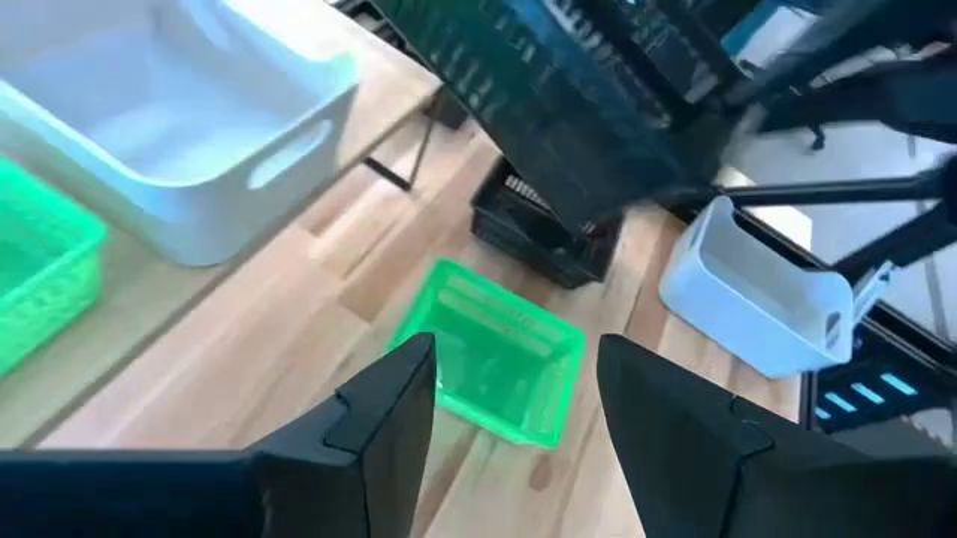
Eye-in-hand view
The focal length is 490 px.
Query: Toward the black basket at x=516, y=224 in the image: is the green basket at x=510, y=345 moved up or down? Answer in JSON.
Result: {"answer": "up"}
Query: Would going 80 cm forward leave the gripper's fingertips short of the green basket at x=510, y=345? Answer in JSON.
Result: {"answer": false}
